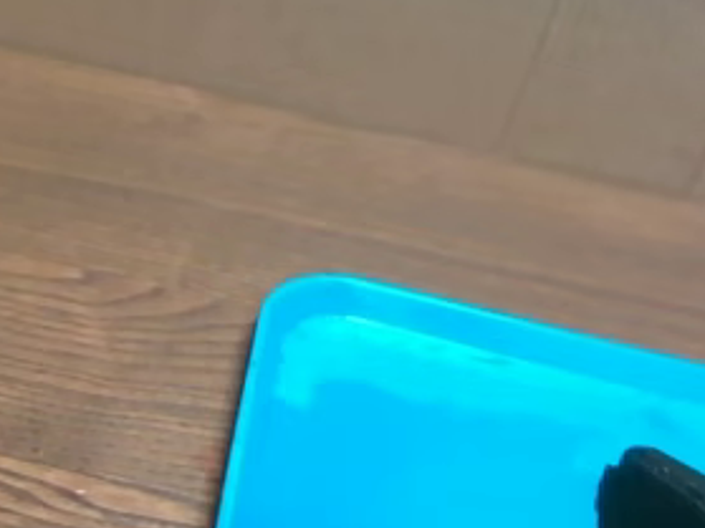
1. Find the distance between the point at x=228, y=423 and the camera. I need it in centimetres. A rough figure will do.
about 34 centimetres
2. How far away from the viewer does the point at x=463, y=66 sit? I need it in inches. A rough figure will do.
about 24 inches
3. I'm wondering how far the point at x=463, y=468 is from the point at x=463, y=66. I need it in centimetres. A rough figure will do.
about 35 centimetres
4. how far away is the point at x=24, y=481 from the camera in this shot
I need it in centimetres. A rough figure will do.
about 28 centimetres
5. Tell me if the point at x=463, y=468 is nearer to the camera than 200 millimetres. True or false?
false
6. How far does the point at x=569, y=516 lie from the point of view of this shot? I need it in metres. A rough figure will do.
about 0.35 metres
